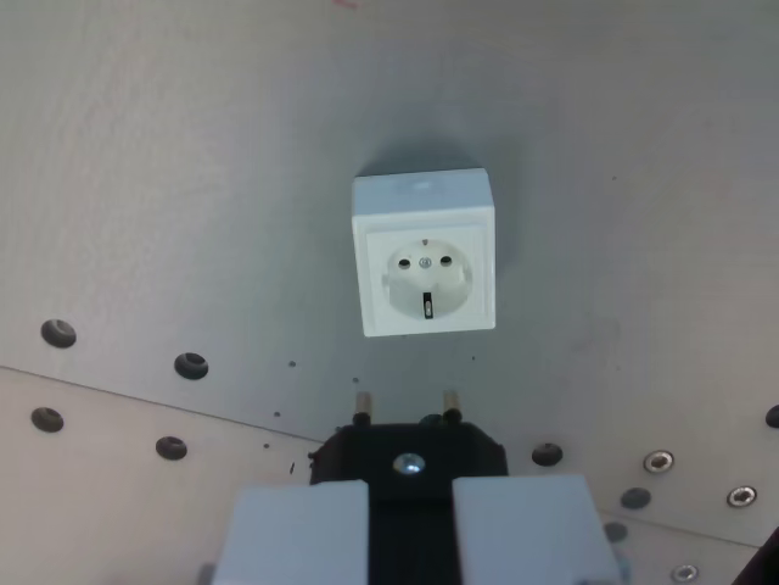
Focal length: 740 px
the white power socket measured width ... 6 centimeters
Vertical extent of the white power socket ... 5 centimeters
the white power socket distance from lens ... 31 centimeters
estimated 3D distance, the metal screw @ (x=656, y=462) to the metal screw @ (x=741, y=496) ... 6 centimeters
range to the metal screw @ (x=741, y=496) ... 44 centimeters
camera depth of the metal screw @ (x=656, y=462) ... 43 centimeters
